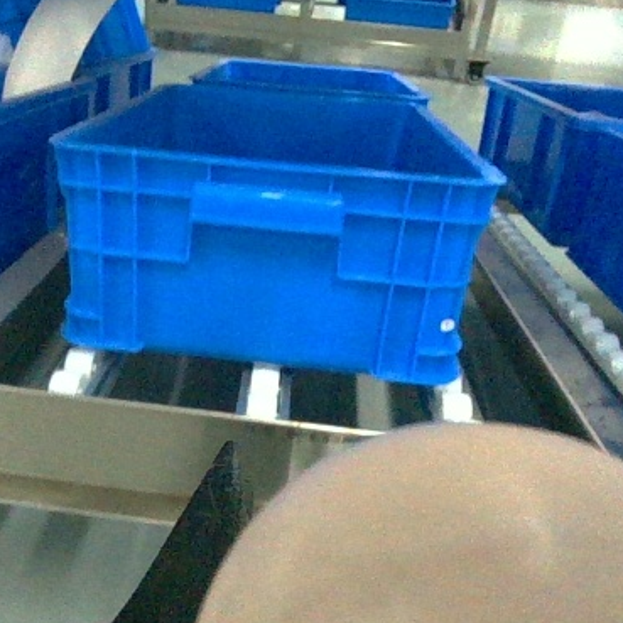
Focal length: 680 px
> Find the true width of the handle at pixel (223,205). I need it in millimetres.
28 millimetres.
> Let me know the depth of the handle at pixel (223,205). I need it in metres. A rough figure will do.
0.47 metres.
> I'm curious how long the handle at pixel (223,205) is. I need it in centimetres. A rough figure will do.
10 centimetres.
